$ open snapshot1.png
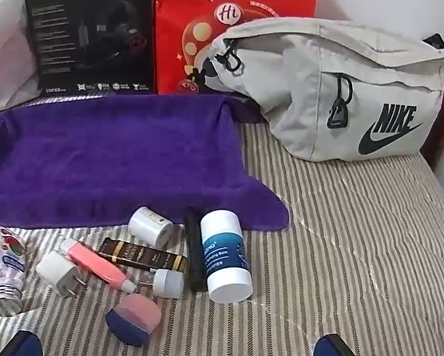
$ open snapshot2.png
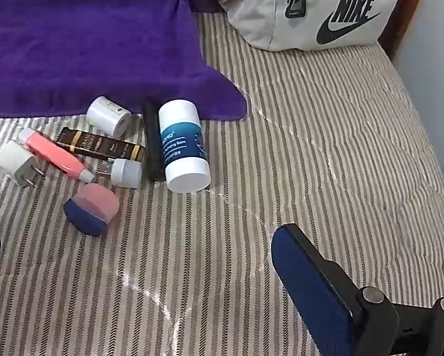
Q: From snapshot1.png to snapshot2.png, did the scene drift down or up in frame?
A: up
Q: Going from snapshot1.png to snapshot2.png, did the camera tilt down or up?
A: down
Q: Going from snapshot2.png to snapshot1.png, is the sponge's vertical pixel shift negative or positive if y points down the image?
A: positive
